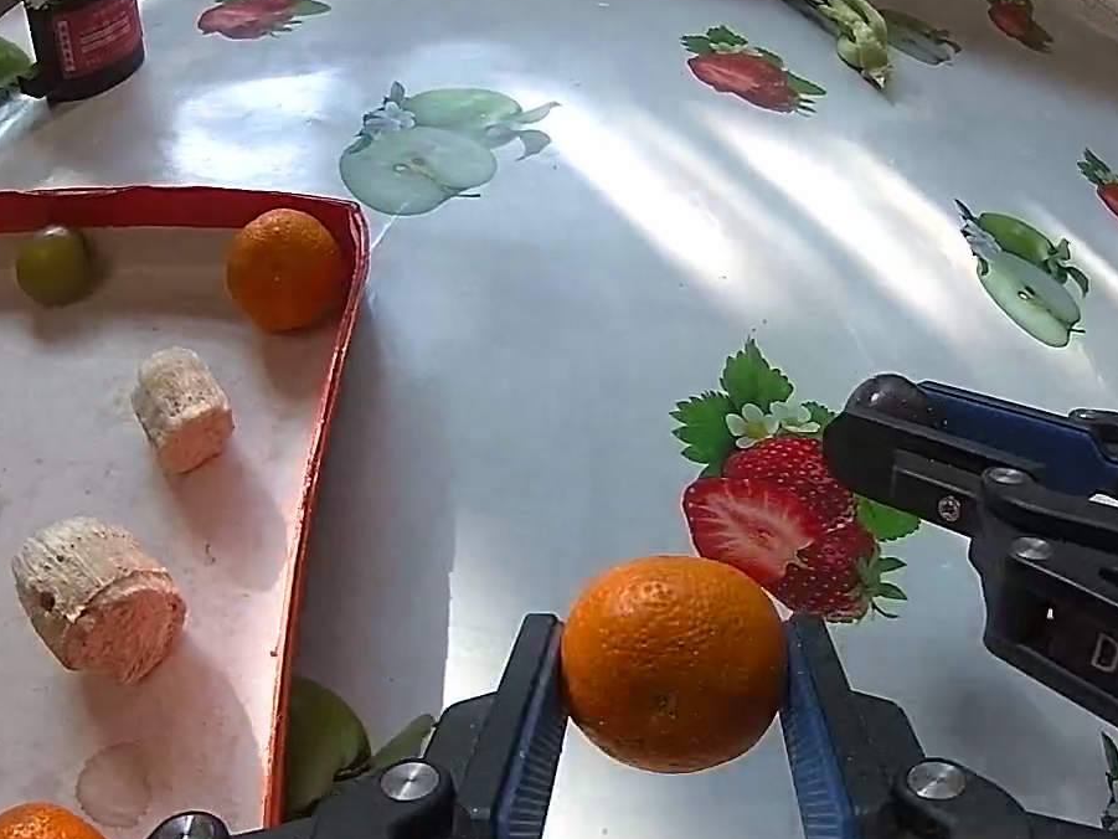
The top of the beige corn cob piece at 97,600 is 39 mm above the table.
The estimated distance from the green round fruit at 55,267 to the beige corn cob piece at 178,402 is 90 mm.
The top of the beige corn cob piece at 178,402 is 27 mm above the table.
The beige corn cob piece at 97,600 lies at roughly 122 mm from the camera.
